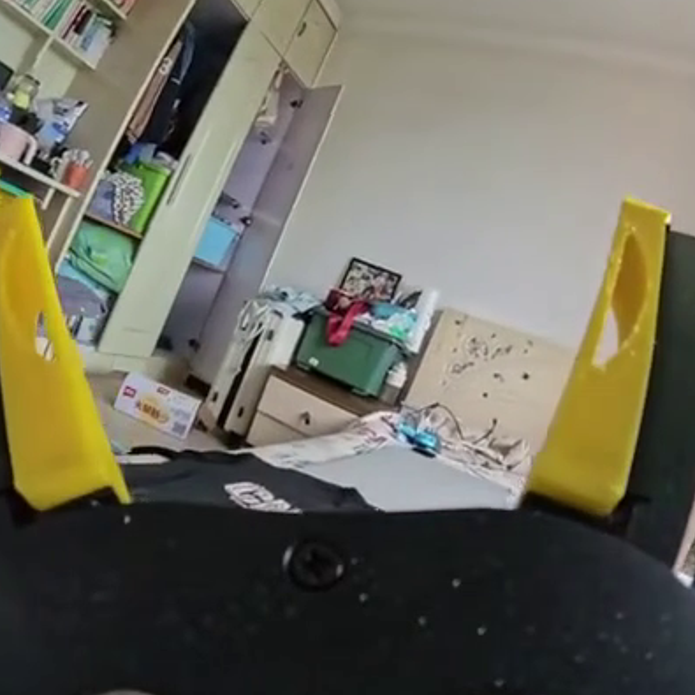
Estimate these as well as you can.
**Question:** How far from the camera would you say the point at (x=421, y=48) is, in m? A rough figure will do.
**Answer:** About 2.84 m

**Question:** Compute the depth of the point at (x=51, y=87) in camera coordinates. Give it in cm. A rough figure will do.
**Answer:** About 205 cm

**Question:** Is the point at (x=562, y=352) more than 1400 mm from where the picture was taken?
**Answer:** Yes

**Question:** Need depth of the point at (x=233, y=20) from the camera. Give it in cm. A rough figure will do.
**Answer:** About 233 cm

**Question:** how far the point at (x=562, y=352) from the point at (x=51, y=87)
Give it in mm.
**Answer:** About 3052 mm

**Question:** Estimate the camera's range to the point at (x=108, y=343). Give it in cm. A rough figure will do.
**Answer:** About 253 cm

